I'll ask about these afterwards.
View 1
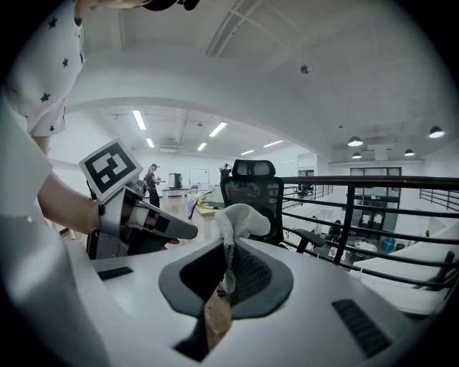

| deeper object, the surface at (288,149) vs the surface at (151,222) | The surface at (288,149). |
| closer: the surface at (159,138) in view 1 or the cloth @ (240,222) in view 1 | The cloth @ (240,222) in view 1. |
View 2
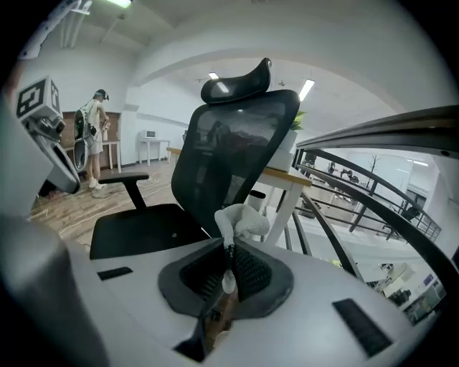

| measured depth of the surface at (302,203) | 134 cm. |
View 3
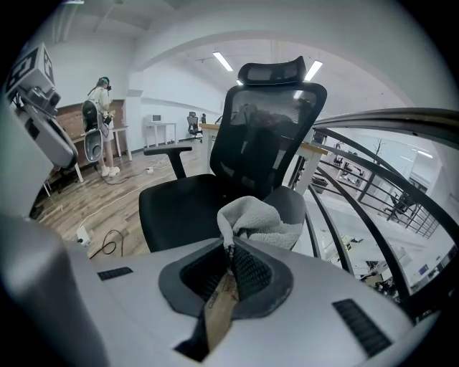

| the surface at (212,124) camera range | 64 cm. |
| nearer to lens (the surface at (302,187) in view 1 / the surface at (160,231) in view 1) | The surface at (160,231) in view 1. |
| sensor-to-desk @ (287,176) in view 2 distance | 41 cm. |
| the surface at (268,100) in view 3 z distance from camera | 40 cm. |
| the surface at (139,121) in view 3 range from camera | 216 cm. |
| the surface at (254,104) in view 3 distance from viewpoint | 44 cm. |
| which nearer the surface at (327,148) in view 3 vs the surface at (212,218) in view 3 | The surface at (212,218) in view 3. |
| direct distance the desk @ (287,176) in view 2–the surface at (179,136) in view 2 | 451 cm. |
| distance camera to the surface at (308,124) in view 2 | 396 cm. |
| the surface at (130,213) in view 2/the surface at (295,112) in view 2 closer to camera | The surface at (295,112) in view 2. |
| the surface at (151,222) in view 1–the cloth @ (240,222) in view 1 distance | 13 cm. |
